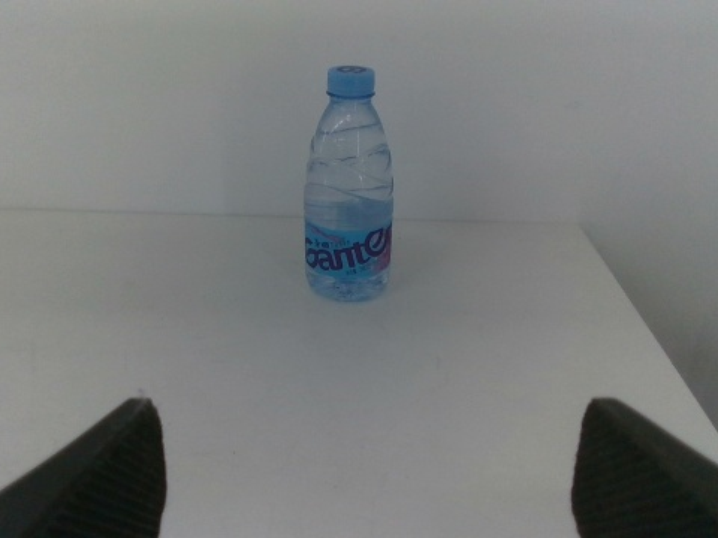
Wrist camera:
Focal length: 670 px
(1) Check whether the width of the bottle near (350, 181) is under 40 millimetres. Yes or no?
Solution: No.
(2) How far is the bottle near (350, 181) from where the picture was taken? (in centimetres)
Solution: About 47.5 centimetres.
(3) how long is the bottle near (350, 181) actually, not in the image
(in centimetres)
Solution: About 16.8 centimetres.
